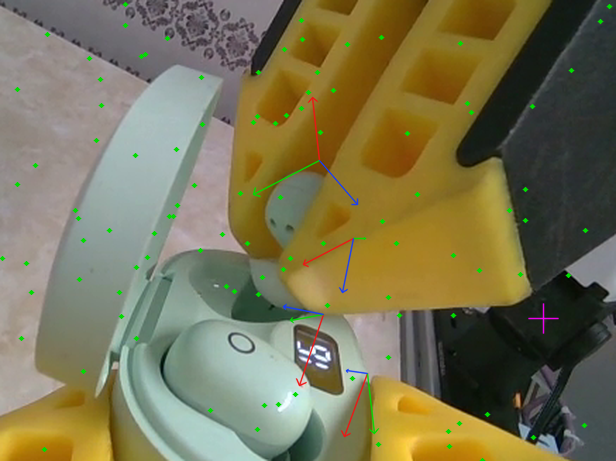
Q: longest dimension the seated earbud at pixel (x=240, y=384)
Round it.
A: I make the seated earbud at pixel (x=240, y=384) about 2cm.
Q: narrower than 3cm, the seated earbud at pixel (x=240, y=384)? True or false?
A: true
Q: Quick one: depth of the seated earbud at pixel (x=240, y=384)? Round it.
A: It's roughly 7cm from the lens.
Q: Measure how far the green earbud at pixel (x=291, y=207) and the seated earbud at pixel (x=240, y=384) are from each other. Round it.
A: Roughly 4cm.
